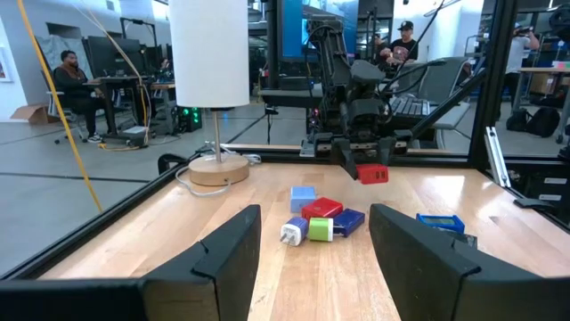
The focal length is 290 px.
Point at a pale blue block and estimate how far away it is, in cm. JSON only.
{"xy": [304, 195], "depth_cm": 51.2}
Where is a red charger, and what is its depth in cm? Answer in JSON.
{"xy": [325, 208], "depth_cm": 46.5}
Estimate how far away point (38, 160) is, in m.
3.72
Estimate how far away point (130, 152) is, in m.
4.04
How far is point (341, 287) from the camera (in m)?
0.34
